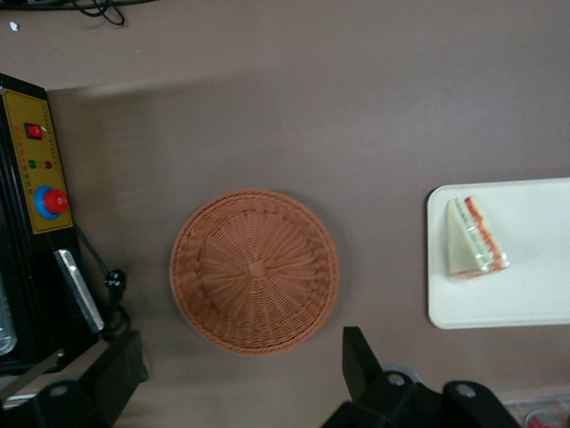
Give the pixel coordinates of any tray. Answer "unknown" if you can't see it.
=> (534, 294)
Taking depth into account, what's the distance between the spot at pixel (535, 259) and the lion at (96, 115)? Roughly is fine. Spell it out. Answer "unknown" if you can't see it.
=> unknown
